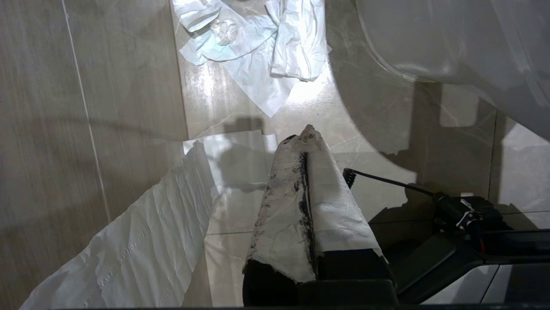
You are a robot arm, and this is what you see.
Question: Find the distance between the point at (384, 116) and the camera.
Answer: 22.1 in

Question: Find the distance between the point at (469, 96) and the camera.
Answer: 21.8 in

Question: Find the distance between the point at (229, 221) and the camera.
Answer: 24.3 in

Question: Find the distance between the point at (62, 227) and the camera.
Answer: 9.4 in

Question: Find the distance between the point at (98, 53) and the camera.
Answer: 12.1 in

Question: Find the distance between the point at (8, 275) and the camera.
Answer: 7.5 in

